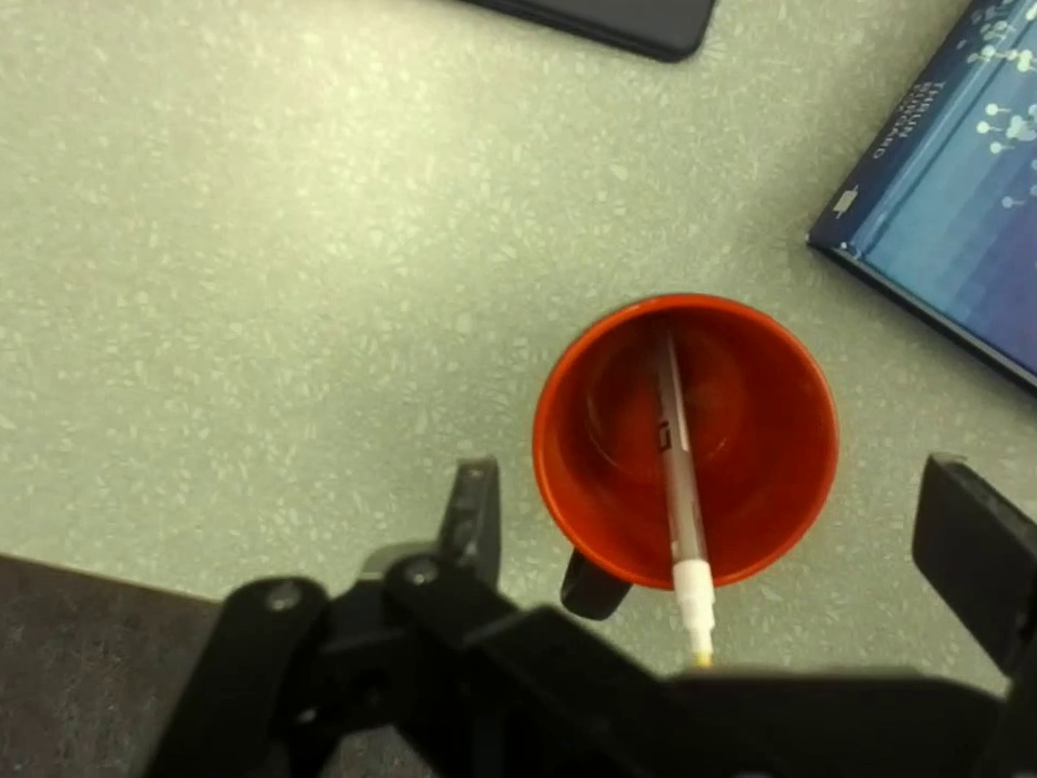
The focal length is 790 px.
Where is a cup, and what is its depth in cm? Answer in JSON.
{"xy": [757, 396], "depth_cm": 28.5}
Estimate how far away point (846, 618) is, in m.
0.325
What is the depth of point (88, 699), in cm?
115.7
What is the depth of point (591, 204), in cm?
30.3
